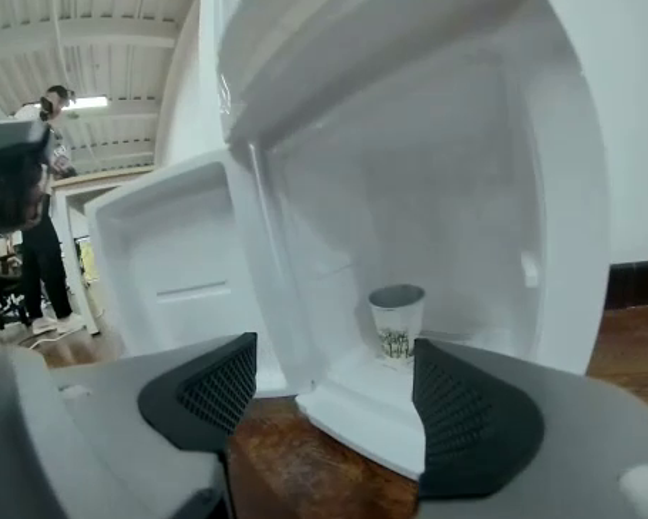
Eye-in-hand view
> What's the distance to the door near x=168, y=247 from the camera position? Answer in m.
0.297
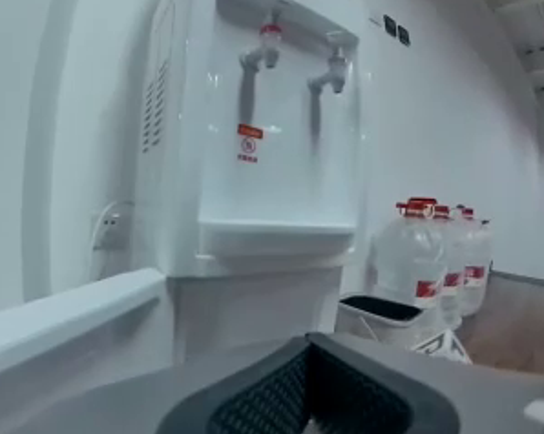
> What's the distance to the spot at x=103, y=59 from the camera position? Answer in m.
0.507
